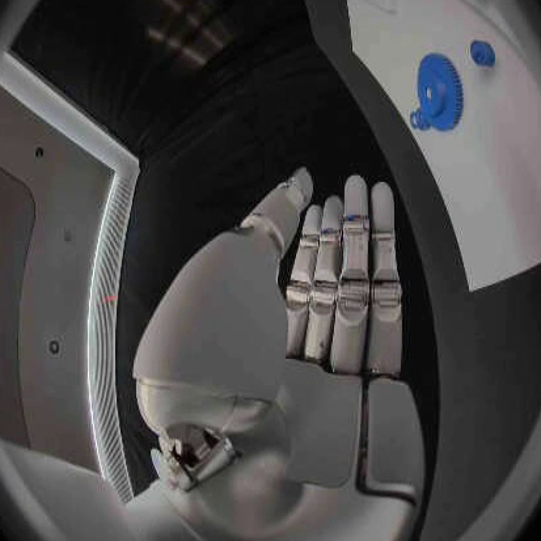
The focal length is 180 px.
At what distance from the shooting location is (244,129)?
2.771ft

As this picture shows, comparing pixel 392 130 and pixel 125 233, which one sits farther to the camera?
pixel 125 233

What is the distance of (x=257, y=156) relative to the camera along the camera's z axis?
2.624 feet

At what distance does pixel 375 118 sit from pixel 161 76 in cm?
128.7

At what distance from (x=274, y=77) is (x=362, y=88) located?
0.813m

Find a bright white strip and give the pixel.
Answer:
(105,318)

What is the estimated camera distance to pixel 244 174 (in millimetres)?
820

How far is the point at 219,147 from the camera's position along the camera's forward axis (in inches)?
35.39

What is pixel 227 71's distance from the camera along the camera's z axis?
837 millimetres

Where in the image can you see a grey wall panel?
(29,279)

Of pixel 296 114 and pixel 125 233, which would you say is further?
pixel 125 233

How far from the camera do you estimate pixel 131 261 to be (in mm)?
1168

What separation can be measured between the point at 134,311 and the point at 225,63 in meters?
1.534

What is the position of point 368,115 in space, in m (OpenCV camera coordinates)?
(0.215, -0.263, 0.292)

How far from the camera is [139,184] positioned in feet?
4.042

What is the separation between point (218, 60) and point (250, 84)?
256 millimetres

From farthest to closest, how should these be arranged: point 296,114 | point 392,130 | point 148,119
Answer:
point 148,119 > point 296,114 > point 392,130

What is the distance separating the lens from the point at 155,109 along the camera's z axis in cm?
92.7

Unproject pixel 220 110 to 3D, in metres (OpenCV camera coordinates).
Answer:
(-0.318, -0.813, 0.927)
